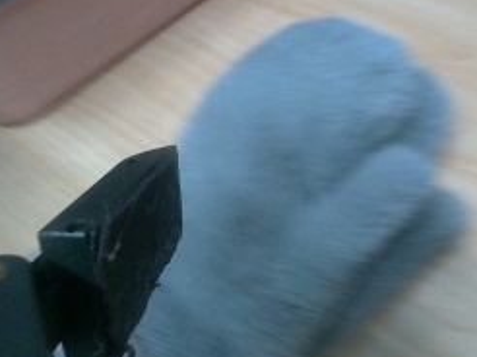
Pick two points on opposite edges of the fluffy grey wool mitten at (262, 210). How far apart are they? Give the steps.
Real size ~ 12.0 cm
Opposite edges: (184, 132), (368, 316)
Size in the image = sqrt((368 - 184)**2 + (316 - 132)**2) = 260 px
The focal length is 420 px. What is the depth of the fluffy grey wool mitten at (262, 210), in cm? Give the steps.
Depth = focal length * real size / size in the image = 420 * 12.0 / 260 = 19.4 cm
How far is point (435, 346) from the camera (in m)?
0.171
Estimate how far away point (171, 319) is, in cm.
16.3
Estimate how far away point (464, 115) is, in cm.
24.3
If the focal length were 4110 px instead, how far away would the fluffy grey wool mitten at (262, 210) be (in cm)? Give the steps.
Depth = focal length * real size / size in the image = 4110 * 12.0 / 260 = 189.7 cm
